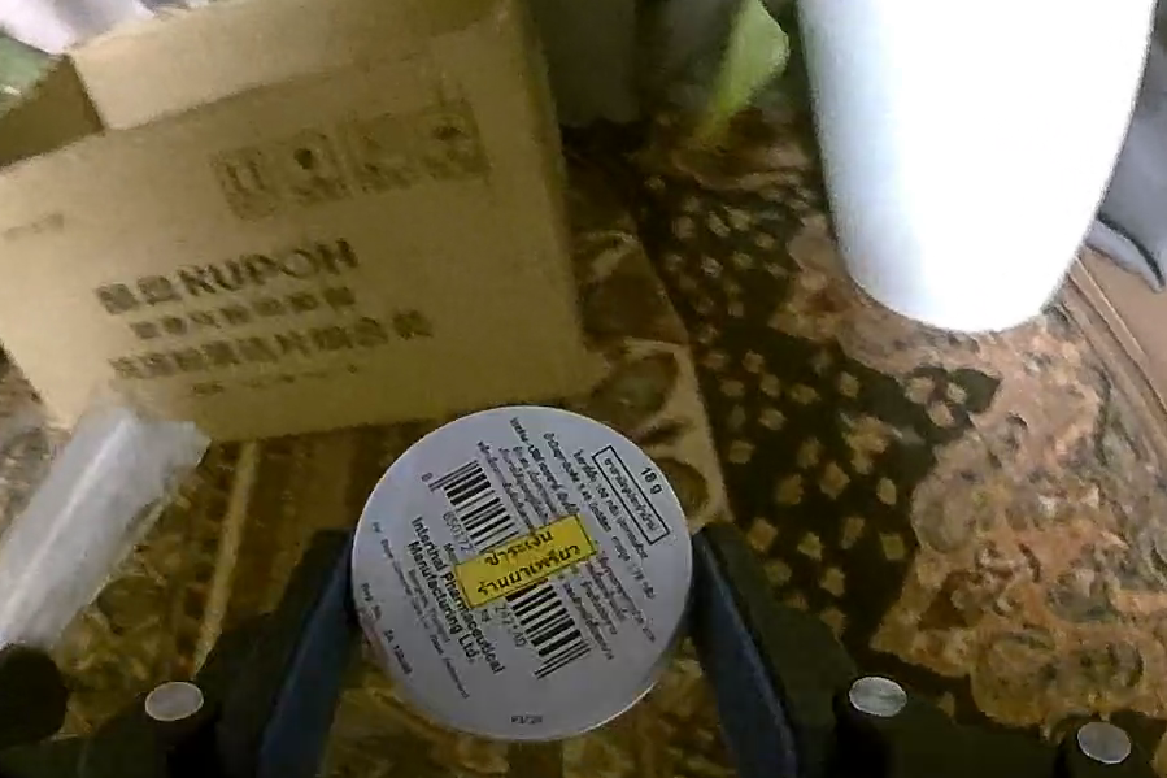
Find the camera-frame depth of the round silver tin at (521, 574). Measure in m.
0.103 m
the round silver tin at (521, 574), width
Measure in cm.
4.6 cm
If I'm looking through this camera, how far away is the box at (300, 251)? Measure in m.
0.249 m
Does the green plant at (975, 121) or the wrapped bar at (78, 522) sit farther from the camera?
the green plant
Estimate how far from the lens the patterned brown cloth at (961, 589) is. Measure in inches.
8.2 in
